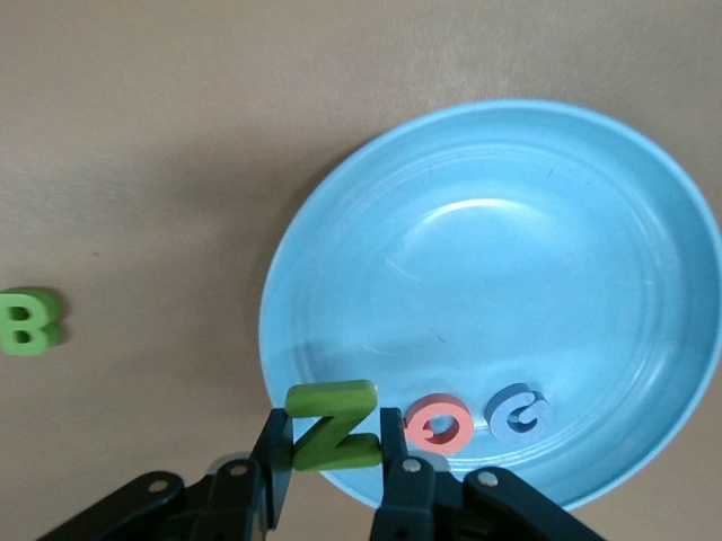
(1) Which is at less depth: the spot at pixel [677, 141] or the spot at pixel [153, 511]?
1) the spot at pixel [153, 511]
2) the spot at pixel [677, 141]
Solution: 1
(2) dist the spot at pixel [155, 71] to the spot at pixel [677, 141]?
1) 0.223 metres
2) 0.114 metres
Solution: 1
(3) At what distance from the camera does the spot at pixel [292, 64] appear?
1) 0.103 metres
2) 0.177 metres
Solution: 2
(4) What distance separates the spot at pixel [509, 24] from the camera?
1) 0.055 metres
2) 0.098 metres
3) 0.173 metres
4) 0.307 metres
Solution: 3
